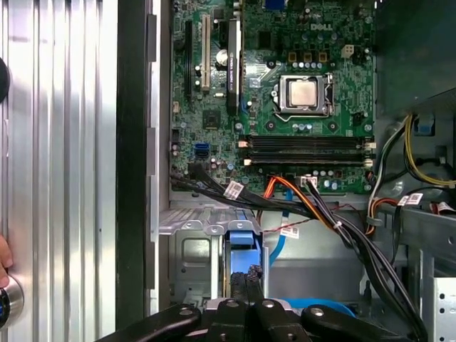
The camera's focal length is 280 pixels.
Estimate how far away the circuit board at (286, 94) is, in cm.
33.9
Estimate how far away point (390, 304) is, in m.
0.233
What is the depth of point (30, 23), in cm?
35.6
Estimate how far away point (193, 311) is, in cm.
10.8
